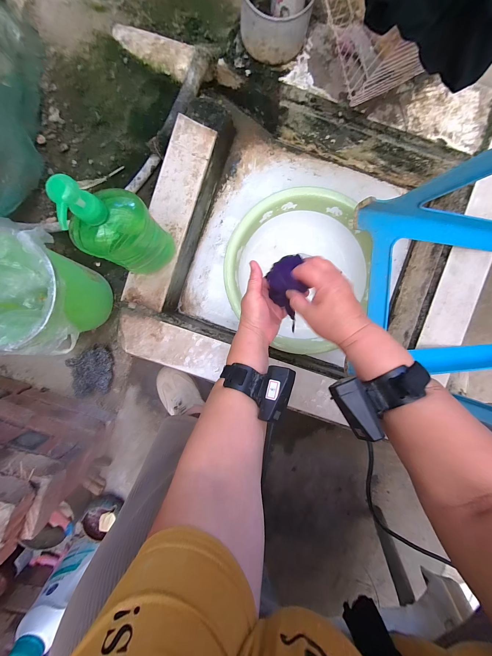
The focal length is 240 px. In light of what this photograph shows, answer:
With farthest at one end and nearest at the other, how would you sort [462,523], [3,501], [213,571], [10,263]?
[10,263], [3,501], [462,523], [213,571]

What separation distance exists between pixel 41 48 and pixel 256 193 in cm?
60.6

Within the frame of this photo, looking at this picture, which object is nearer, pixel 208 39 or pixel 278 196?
pixel 278 196

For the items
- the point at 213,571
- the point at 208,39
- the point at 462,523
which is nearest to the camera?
the point at 213,571

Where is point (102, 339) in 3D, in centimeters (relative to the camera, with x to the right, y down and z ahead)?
(-38.6, 3.0, 63.6)

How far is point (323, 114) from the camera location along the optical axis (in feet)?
1.70

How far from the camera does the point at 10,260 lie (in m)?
0.45

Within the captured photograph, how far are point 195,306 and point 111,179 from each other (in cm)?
39.1

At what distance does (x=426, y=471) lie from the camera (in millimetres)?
237

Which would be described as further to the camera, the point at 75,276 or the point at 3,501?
the point at 75,276

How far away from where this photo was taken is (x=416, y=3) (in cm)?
22.2

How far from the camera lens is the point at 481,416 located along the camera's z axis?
29.7 centimetres

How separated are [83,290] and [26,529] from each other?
1.404 ft

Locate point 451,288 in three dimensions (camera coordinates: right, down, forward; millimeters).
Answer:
(449, -86, 514)

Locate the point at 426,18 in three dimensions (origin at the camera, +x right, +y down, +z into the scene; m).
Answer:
(0.179, -0.306, 0.233)

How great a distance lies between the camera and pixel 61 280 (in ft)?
1.42

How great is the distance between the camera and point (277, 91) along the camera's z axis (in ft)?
1.68

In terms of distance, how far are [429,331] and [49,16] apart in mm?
1140

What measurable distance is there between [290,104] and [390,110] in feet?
0.70

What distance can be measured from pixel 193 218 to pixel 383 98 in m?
0.48

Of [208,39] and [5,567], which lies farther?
[208,39]

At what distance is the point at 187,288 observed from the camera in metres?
0.64

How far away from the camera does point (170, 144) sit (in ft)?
1.67
